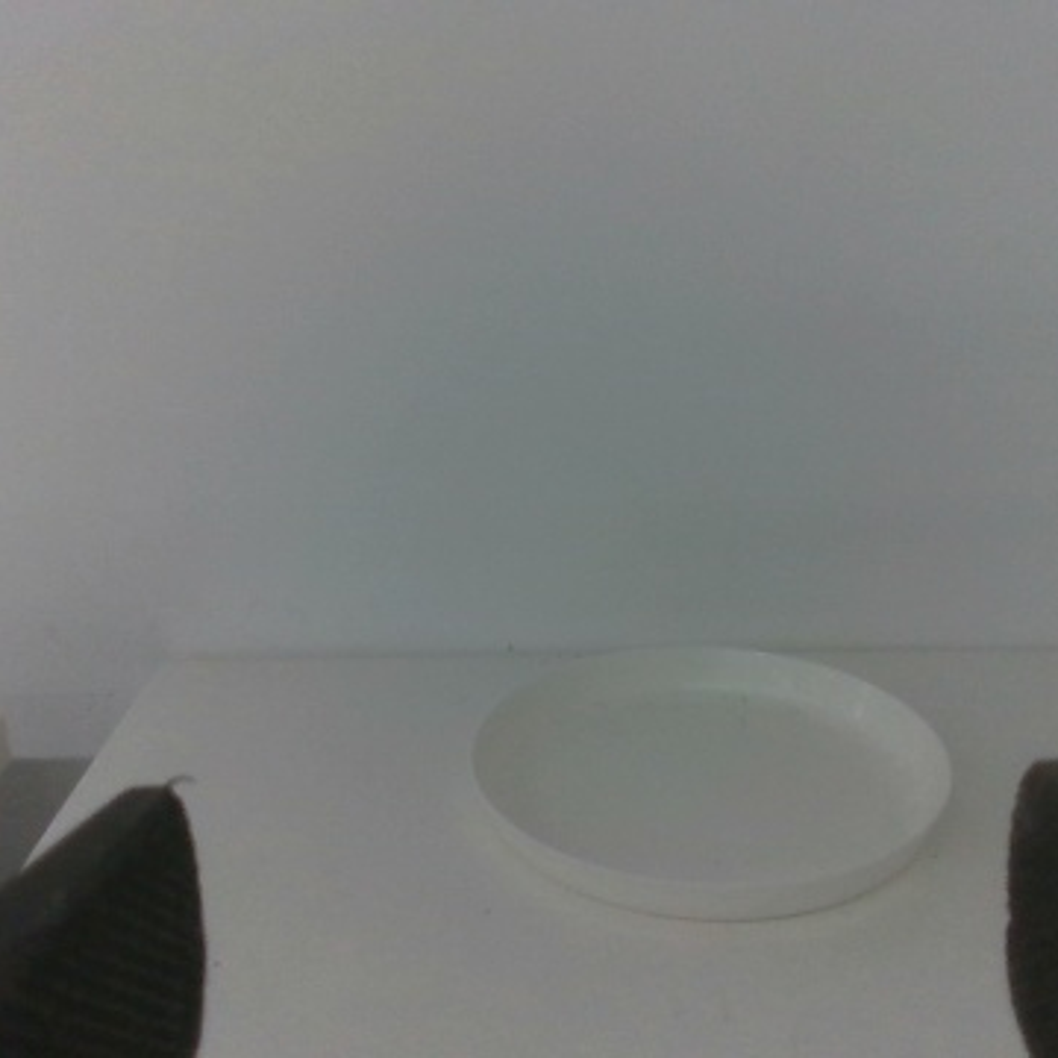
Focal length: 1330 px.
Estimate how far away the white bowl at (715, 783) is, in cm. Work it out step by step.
Actual size: about 18.0 cm
Edge pixels: (477, 784), (947, 784)
Apparent size = 947 - 477 = 470 px
Distance from the camera = focal length * actual size / apparent size = 1330 * 18.0 / 470 = 50.9 cm
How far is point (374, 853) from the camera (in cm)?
49.4
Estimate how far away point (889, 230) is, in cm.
59.1
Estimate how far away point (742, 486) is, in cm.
63.1
